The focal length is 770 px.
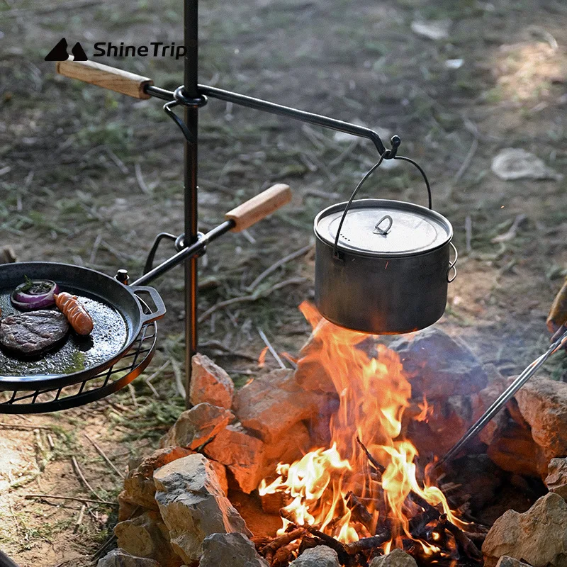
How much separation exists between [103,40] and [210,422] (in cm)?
564

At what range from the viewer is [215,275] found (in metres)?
4.58

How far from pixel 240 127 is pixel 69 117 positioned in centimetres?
139

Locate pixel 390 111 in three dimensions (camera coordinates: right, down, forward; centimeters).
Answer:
(90, -145, 649)

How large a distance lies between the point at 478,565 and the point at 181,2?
7243 mm

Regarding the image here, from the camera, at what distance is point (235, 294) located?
4441mm

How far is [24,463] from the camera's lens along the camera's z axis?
3.16 m

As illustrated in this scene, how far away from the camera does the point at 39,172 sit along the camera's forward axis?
5543 mm

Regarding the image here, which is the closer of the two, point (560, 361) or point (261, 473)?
point (261, 473)

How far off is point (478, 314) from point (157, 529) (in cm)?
235

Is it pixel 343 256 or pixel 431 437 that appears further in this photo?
pixel 431 437

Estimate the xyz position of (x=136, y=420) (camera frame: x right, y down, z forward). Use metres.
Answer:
(-0.67, 0.62, 3.49)

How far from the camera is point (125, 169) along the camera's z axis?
5.68 m

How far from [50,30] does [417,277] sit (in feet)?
20.8

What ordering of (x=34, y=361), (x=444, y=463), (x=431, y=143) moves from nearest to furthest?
(x=34, y=361)
(x=444, y=463)
(x=431, y=143)

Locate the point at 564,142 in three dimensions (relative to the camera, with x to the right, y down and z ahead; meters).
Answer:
(2.23, -1.12, 6.08)

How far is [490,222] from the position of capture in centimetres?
513

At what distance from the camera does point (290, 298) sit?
442 centimetres

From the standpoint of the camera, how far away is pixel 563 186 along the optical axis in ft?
18.1

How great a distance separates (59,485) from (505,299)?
265 centimetres

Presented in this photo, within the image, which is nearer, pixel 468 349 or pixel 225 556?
pixel 225 556

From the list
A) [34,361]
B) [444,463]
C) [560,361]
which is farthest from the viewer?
[560,361]

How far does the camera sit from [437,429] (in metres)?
3.04
